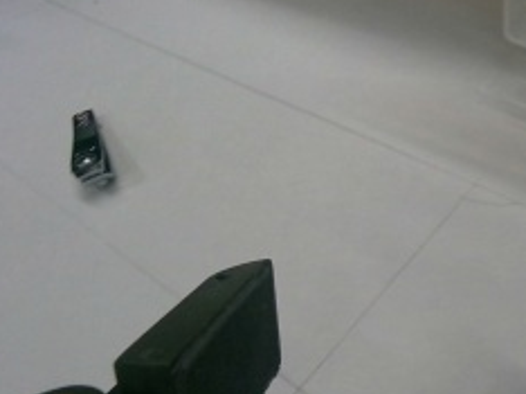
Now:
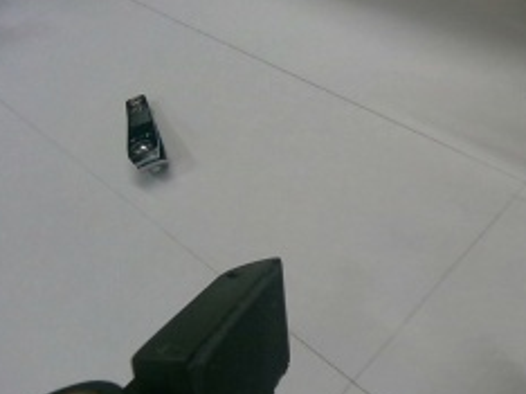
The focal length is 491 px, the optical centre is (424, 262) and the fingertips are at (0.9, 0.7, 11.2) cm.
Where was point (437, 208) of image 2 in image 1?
[386, 211]
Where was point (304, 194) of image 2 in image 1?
[253, 203]
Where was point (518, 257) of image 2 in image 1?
[468, 257]
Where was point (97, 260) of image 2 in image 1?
[38, 276]
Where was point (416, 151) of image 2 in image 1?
[366, 156]
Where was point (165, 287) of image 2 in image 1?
[109, 301]
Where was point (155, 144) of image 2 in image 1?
[99, 158]
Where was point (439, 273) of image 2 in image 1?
[389, 275]
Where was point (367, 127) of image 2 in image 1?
[317, 134]
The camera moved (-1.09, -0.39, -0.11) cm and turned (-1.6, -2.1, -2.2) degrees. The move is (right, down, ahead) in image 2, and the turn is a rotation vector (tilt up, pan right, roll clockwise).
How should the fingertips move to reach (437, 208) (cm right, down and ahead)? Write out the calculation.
In image 1: (386, 211)
Lens distortion: small
With the camera's turn undone = (386, 211) rotated by (1.6, 2.1, 2.2) degrees = (406, 196)
Shift in x = 406 - 437 = -31 px
Pixels from centre = 406 - 424 = -18 px
Depth = (focal length * move right - pixels from centre * move ahead) / shift = (491 * (-1.09) - (-18) * (-0.11)) / (-31) = (-535.19 - 1.98) / (-31) = -537.17 / (-31) = 17.3 cm
Right of the camera = (x - centre x) * depth / focal length = (437 - 424) * 17.3 / 491 = 0.5 cm
Down from the camera = (y - centre y) * depth / focal length = (208 - 262) * 17.3 / 491 = -1.9 cm
Offset = (right, down, depth) - fingertips = (0.5, -1.9, 17.3) - (0.9, 0.7, 11.2) = (-0.4, -2.6, 6.1) cm
Between the fingers? no
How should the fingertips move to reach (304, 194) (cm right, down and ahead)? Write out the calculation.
In image 1: (253, 203)
Lens distortion: small
With the camera's turn undone = (253, 203) rotated by (1.6, 2.1, 2.2) degrees = (275, 184)
Shift in x = 275 - 304 = -29 px
Pixels from centre = 275 - 424 = -149 px
Depth = (focal length * move right - pixels from centre * move ahead) / shift = (491 * (-1.09) - (-149) * (-0.11)) / (-29) = (-535.19 - 16.39) / (-29) = -551.58 / (-29) = 19.0 cm
Right of the camera = (x - centre x) * depth / focal length = (304 - 424) * 19.0 / 491 = -4.6 cm
Down from the camera = (y - centre y) * depth / focal length = (194 - 262) * 19.0 / 491 = -2.6 cm
Offset = (right, down, depth) - fingertips = (-4.6, -2.6, 19.0) - (0.9, 0.7, 11.2) = (-5.5, -3.3, 7.8) cm
Between the fingers? no
